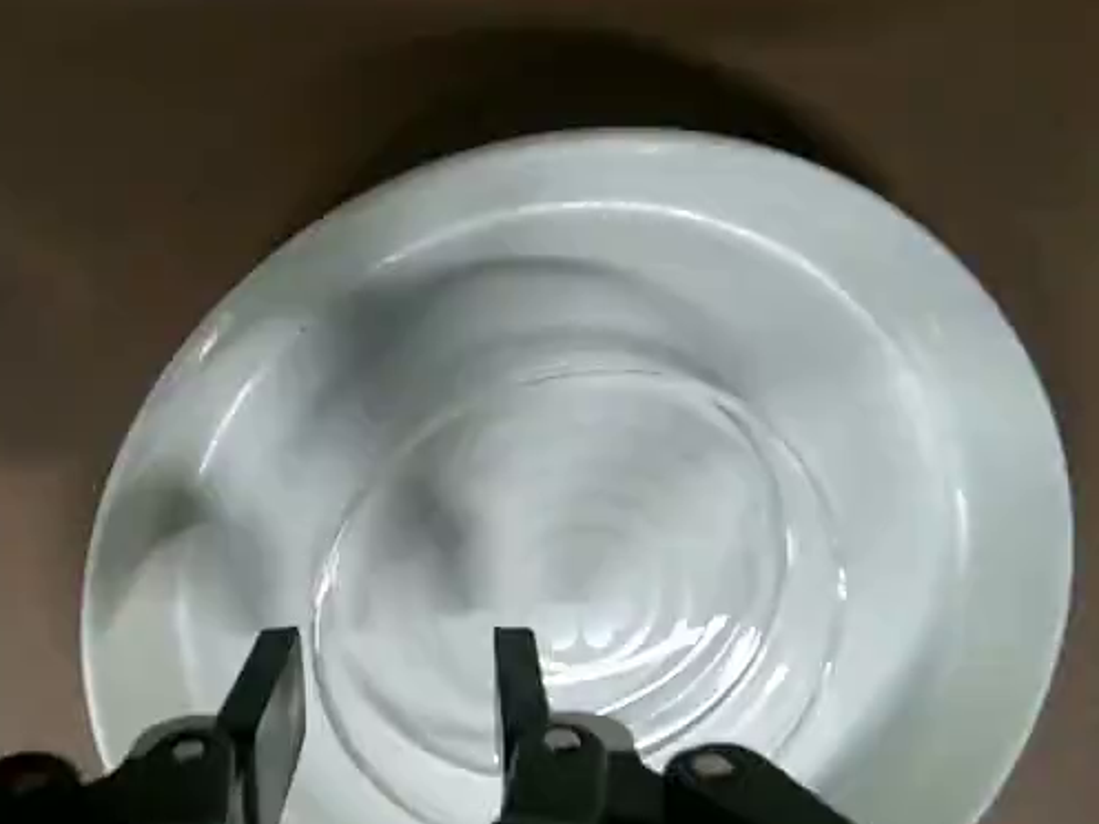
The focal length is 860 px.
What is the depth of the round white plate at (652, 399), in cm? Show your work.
Real span ≈ 17.8 cm
Edges: (95, 527), (1067, 487)
Apparent span = √((1067 - 95)² + (527 - 487)²) = 973 px
Distance = focal length × real span / apparent span = 860 × 17.8 / 973 = 15.7 cm
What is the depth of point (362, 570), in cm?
16.6
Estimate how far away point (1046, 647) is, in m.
0.169
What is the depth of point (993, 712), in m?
0.176
